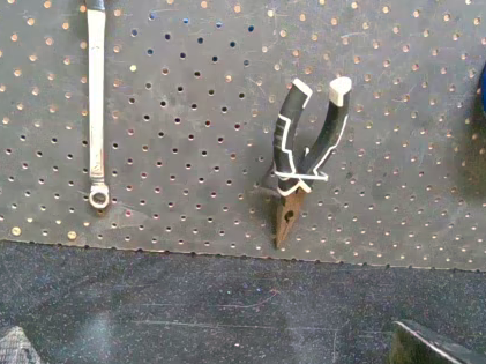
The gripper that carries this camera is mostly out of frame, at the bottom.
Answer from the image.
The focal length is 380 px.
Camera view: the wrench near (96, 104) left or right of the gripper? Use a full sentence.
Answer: Relative to the gripper, the wrench near (96, 104) is on the left.
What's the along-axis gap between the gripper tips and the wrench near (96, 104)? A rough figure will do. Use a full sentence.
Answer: Along where the gripper points, the separation between its tips and the wrench near (96, 104) is 23 centimeters.
